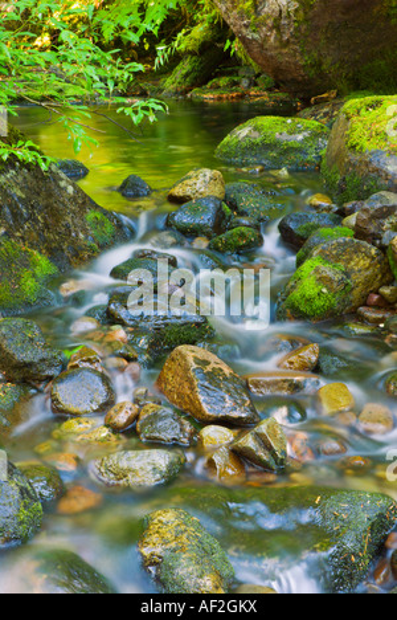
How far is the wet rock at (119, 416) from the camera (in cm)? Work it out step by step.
Edges: (104, 416), (138, 416)
Actual size ≈ 22.5 cm
Apparent size = 138 - 104 = 34 px
Focal length ≈ 510 px
Distance = focal length * actual size / apparent size = 510 * 22.5 / 34 = 337.5 cm
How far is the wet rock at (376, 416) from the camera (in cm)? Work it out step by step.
Edges: (358, 418), (393, 418)
Actual size ≈ 24.4 cm
Apparent size = 393 - 358 = 35 px
Distance = focal length * actual size / apparent size = 510 * 24.4 / 35 = 355.5 cm
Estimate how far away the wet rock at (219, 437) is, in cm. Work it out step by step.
Edges: (199, 440), (235, 432)
Actual size ≈ 23.7 cm
Apparent size = sqrt((235 - 199)^2 + (440 - 432)^2) = 37 px
Distance = focal length * actual size / apparent size = 510 * 23.7 / 37 = 326.7 cm
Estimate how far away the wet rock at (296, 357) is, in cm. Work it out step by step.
Edges: (279, 361), (318, 361)
Actual size ≈ 31.1 cm
Apparent size = 318 - 279 = 39 px
Distance = focal length * actual size / apparent size = 510 * 31.1 / 39 = 406.7 cm
